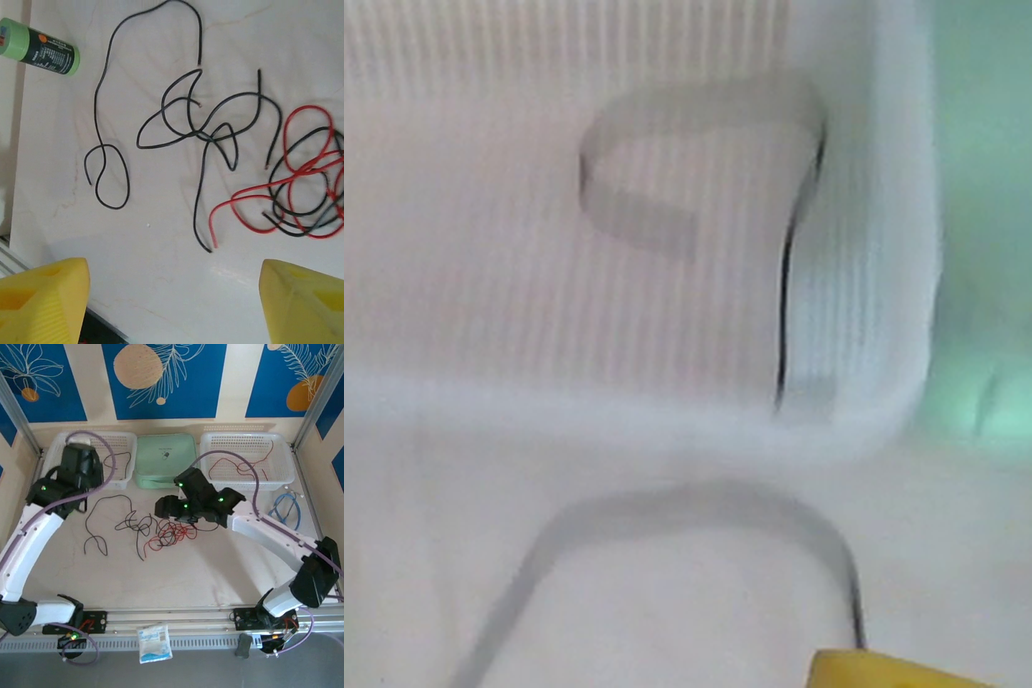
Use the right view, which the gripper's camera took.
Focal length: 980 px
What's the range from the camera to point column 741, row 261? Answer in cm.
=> 48.2
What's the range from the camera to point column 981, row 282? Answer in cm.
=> 38.4
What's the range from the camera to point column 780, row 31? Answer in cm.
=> 50.0
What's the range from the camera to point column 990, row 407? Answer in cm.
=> 41.8
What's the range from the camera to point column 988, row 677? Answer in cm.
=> 40.5
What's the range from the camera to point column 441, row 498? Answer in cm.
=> 43.1
